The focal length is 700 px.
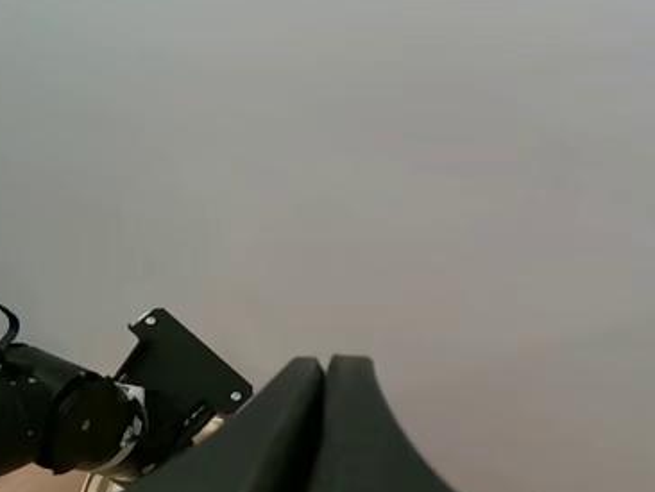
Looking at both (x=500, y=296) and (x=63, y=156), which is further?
(x=63, y=156)

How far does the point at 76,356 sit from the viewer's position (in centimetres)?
86.1

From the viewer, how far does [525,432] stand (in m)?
0.583

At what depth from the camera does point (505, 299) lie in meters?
0.520

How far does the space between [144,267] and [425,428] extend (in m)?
0.313

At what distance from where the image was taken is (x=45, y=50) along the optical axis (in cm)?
61.2

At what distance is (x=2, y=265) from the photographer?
0.828m

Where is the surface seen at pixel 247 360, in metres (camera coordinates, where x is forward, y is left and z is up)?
(0.709, 0.077, -0.112)

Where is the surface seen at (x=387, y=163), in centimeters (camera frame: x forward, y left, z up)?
(50.7, -4.5, 6.1)

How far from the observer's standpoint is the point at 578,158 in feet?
1.422

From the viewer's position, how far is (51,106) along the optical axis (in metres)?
0.646

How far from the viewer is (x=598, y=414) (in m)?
0.535

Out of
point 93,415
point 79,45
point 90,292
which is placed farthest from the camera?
point 90,292

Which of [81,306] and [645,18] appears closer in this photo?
[645,18]

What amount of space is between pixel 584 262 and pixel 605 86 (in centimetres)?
12.9

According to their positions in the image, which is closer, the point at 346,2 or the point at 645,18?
the point at 645,18

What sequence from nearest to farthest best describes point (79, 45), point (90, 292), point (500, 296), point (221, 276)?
1. point (500, 296)
2. point (79, 45)
3. point (221, 276)
4. point (90, 292)

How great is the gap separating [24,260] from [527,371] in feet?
1.831

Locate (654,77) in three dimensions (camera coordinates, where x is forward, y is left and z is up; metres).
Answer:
(0.385, -0.193, 0.099)

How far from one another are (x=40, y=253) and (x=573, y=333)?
0.563 meters

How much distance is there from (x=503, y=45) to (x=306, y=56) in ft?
0.475

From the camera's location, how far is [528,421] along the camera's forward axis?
1.885 ft

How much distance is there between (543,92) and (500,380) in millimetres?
253
